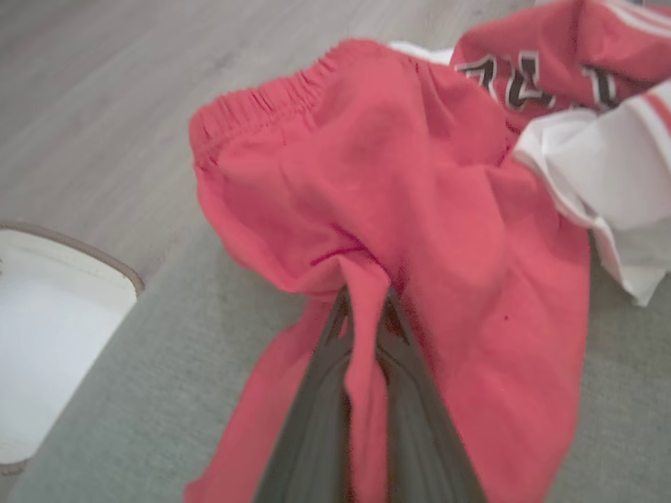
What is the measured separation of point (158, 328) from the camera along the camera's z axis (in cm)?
17.3

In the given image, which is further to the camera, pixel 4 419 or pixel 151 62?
pixel 151 62

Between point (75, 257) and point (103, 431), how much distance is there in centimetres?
45.3

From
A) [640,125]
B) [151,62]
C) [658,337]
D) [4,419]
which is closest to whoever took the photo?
[640,125]

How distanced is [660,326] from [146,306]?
253mm

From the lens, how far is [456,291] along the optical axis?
0.310ft

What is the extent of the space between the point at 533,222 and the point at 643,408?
93mm

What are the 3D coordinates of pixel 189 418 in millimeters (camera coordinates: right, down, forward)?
(-63, 72, 149)

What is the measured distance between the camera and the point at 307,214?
120 millimetres

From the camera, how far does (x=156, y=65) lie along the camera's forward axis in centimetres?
91.6

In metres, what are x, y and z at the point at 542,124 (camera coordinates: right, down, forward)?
(0.087, -0.054, 0.138)

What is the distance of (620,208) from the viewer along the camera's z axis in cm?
11.4

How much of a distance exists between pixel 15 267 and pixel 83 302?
4.90 inches

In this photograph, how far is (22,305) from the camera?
496mm

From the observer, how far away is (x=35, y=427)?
0.41 meters

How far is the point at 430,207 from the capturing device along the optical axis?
0.339 ft
